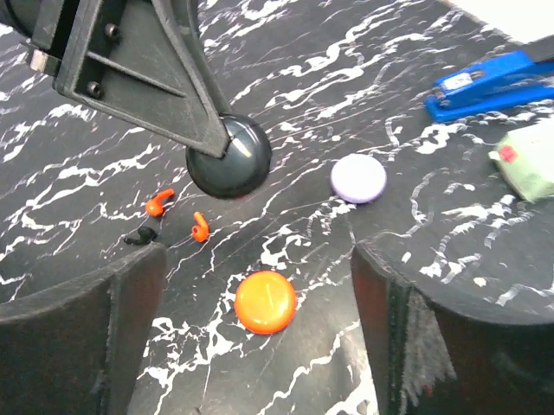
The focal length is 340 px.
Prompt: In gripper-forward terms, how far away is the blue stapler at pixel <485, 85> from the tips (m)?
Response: 0.217 m

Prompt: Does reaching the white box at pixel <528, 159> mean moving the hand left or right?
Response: right

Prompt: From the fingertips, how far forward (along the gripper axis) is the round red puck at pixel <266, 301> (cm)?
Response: 3.2 cm

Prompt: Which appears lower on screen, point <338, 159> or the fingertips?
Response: the fingertips

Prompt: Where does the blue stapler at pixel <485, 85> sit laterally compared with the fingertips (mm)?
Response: 213 mm right

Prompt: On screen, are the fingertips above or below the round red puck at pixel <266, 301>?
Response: above

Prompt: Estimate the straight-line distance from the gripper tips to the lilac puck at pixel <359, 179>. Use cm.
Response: 18.6 cm

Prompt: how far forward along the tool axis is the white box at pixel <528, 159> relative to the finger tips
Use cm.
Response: 12.7 cm

